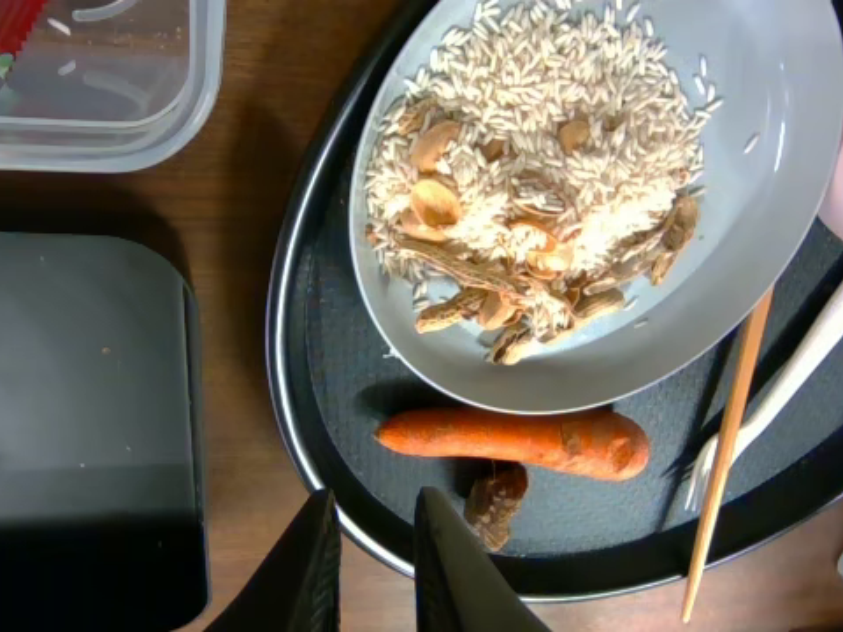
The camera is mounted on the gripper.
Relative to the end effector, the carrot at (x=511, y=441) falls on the right.
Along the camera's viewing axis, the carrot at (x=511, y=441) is 10in out.
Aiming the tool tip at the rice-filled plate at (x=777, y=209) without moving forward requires 6in to the right and 0in up.
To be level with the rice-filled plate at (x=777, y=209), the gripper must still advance 6in.
